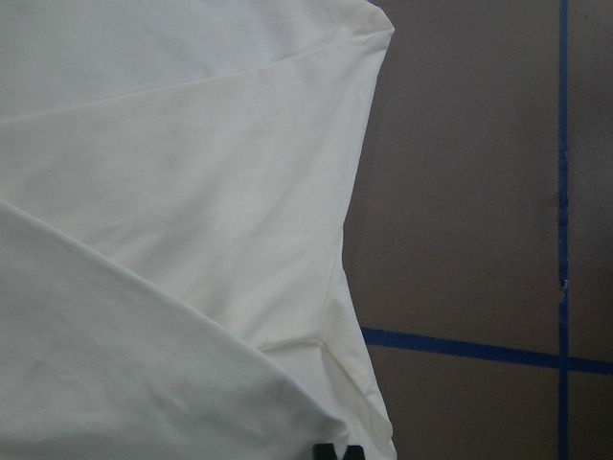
- Quick check: how far is pixel (290, 282) from pixel (192, 182)? Answer in mm. A rough figure will do.
- About 78 mm.
- distance camera pixel (532, 36)
Answer in mm. A rough figure will do.
- 388 mm, roughly.
- Say which is more distant from the camera: pixel (488, 204) or pixel (59, 48).
- Pixel (488, 204) is further away.
- From this vantage point, how far off is pixel (199, 44)? Answer in mm. A rough figure will do.
- Roughly 263 mm from the viewpoint.
- Let me know the depth of pixel (290, 282). Answer in mm. A rough figure will do.
- Depth: 254 mm.
